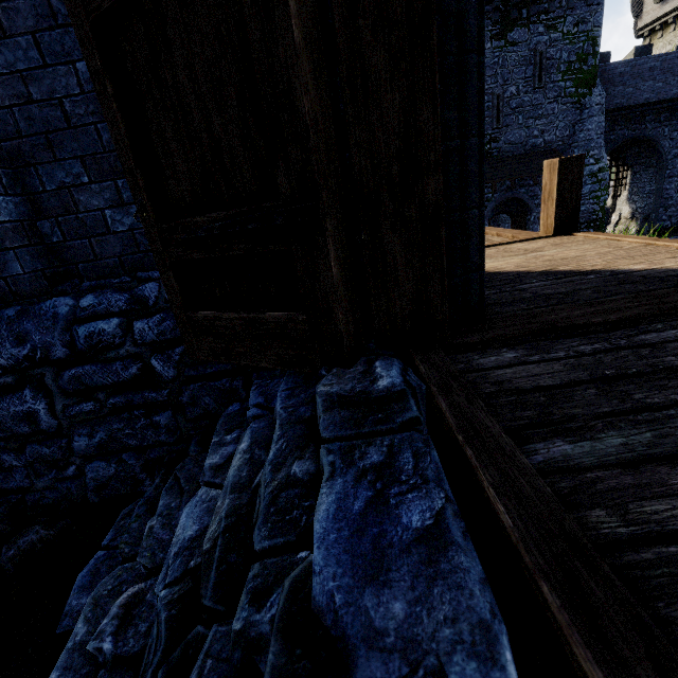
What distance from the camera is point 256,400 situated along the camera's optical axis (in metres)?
2.26

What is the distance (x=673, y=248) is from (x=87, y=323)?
16.8 ft

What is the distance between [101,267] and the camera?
9.39 ft

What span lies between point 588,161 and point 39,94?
2637cm

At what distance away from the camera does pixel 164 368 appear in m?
2.52

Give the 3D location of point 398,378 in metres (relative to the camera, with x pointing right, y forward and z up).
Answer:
(0.29, 1.65, -0.19)

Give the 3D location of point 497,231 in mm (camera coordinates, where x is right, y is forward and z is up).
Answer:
(2958, 6332, 2008)

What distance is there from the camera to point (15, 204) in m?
2.56

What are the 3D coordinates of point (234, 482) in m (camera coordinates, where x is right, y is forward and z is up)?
(-0.52, 1.70, -0.72)

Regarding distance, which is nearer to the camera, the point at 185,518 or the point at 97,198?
the point at 185,518

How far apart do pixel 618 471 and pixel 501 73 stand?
25181 mm

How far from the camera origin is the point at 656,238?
3.48 metres

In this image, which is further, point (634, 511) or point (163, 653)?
point (163, 653)

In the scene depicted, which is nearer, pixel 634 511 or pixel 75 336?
pixel 634 511

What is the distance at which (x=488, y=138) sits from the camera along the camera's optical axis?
798 inches

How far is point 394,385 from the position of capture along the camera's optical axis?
1599mm

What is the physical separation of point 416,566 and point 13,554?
9.34 ft

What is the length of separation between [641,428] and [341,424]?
1.05m

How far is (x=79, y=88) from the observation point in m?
2.41

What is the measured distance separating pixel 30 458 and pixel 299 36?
333cm

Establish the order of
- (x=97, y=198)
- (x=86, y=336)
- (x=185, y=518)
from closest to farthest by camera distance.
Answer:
(x=185, y=518) → (x=86, y=336) → (x=97, y=198)

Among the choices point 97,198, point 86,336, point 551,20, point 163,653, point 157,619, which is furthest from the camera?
point 551,20

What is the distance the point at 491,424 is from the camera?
4.07ft
